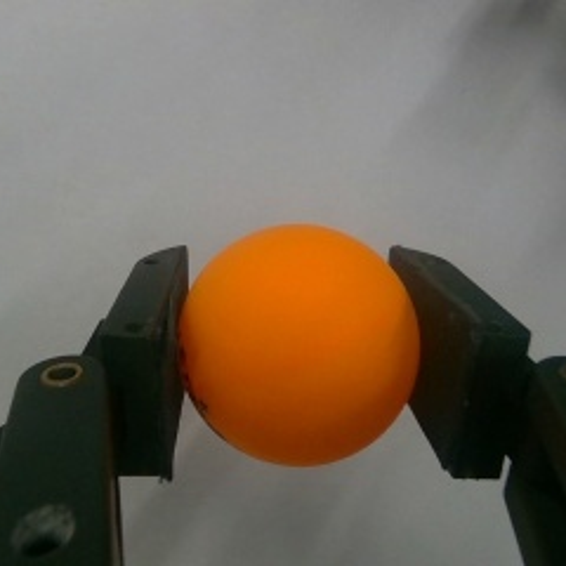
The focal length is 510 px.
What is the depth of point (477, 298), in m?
0.08
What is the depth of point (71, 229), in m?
0.15
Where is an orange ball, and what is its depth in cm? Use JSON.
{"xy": [300, 333], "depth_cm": 7.6}
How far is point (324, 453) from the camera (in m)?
0.08
